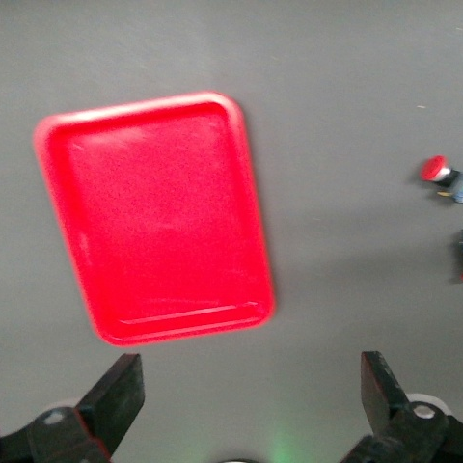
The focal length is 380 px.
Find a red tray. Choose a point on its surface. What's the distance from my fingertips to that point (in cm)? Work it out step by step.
Where the fingertips would meet: pixel (253, 377), depth ≈ 16.4 cm
Red tray: pixel (150, 183), depth ≈ 51.7 cm
Ahead = object depth − fingertip depth = 51.7 − 16.4 = 35.3 cm
Right of the fingertips ≈ -16.4 cm
Down from the fingertips ≈ -13.4 cm
Distance = √(ahead² + right² + down²) = √(35.3² + (-16.4)² + (-13.4)²) = 41.2 cm
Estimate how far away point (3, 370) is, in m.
0.59
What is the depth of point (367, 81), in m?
0.49
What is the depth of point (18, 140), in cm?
49.6
